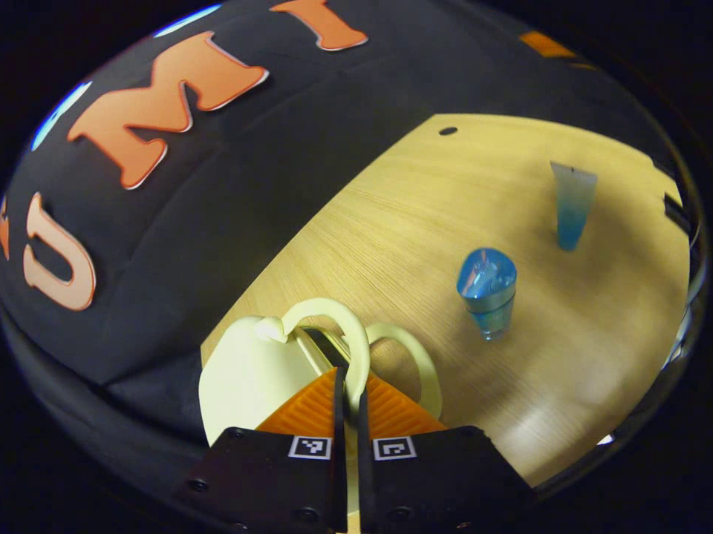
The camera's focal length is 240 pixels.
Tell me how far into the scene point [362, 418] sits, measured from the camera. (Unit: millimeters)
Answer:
Roughly 77 millimeters
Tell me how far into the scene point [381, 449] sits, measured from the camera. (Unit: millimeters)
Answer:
Roughly 52 millimeters
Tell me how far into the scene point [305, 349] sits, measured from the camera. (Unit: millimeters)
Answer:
Roughly 150 millimeters
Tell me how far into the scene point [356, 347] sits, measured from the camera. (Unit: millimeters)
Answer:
Roughly 114 millimeters
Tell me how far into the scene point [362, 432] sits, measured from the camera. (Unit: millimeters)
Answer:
Roughly 67 millimeters
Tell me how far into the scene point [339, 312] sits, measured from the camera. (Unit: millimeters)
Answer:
Roughly 126 millimeters
